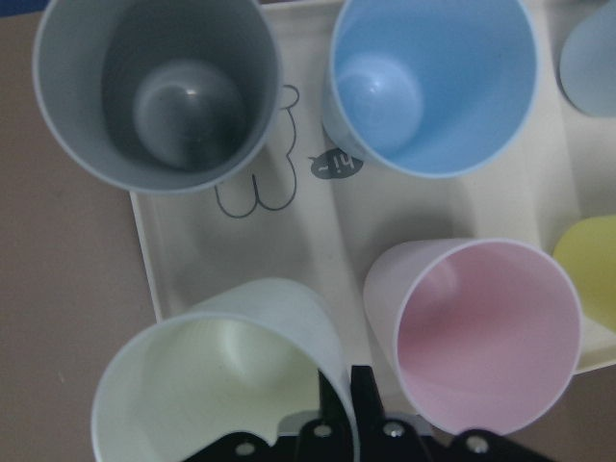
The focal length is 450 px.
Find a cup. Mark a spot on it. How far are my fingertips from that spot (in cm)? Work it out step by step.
Where the fingertips would meet: pixel (345, 392), depth: about 16.0 cm
Cup: pixel (157, 90), depth: about 21.3 cm
Ahead = object depth - fingertip depth = 21.3 - 16.0 = 5.3 cm
Right of the fingertips: about -8.6 cm
Down from the fingertips: about -12.5 cm
Total distance = sqrt(ahead^2 + right^2 + down^2) = sqrt(5.3^2 + (-8.6)^2 + (-12.5)^2) = 16.1 cm
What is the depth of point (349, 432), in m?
0.12
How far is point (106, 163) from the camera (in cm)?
15.2
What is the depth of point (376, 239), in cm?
24.2
